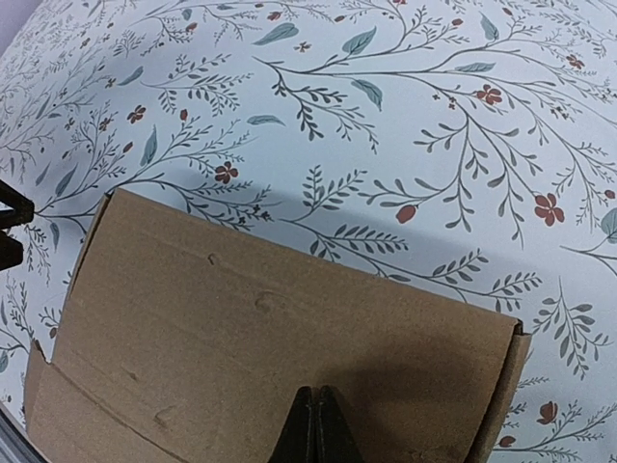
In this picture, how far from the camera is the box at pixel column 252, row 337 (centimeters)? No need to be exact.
Maybe 10 centimeters.
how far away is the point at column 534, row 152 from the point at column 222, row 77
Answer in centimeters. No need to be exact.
~20 centimeters
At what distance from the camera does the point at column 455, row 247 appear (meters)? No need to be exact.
Around 0.15 meters.
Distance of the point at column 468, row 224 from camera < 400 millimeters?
yes
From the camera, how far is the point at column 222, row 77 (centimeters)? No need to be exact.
It's 21 centimeters away.
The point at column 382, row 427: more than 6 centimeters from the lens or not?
yes
